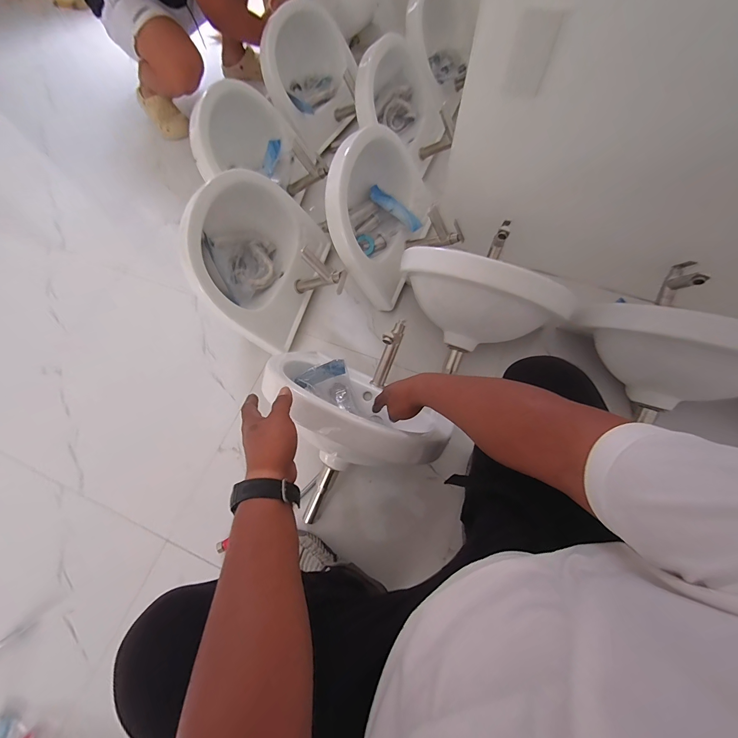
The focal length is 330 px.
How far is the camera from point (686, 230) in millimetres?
703

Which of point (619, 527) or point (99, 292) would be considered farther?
point (99, 292)

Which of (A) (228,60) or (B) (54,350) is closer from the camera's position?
(B) (54,350)

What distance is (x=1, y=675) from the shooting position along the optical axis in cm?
66.8

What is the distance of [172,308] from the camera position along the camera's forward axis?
3.329 feet

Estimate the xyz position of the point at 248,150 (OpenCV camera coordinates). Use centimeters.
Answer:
(-38.1, -69.3, 105.6)

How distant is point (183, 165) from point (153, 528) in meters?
1.348

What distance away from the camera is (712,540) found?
0.679ft

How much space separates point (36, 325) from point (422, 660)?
1.338 m

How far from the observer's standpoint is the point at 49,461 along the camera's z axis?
84.6 centimetres

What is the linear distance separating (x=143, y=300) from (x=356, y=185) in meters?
0.744

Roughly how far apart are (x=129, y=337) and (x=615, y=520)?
118.7cm

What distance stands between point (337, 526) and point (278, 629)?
30.02 inches

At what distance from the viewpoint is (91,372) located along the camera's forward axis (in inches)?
37.27

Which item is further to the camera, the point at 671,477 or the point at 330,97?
the point at 330,97

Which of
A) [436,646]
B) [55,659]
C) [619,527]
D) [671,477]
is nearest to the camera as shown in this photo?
[671,477]

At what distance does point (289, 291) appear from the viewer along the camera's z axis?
0.937 m

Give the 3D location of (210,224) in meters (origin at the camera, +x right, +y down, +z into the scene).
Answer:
(-0.396, -0.361, 0.832)

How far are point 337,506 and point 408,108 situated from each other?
133.8 cm

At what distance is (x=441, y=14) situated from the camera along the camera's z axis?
1156 mm

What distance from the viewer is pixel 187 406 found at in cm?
92.0

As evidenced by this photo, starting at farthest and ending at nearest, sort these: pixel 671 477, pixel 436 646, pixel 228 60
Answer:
pixel 228 60
pixel 436 646
pixel 671 477

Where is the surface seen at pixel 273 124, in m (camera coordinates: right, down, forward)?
(-0.305, -0.780, 1.061)
